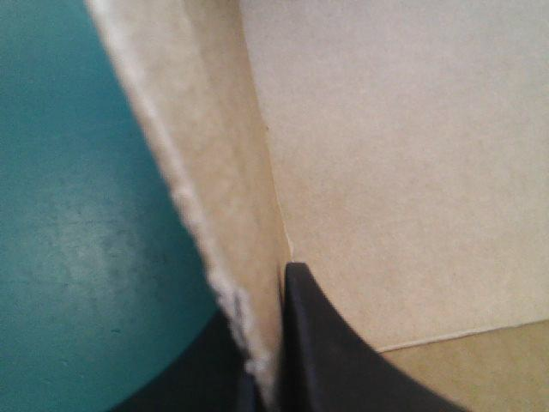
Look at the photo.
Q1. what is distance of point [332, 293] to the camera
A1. Approx. 19.0 cm.

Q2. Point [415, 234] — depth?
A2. Approx. 18.7 cm.

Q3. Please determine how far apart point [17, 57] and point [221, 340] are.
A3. Approx. 16.5 cm.

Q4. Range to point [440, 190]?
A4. Approx. 18.4 cm.

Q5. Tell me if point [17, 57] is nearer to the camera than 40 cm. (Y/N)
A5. Y.

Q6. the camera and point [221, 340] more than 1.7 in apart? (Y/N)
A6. Y.

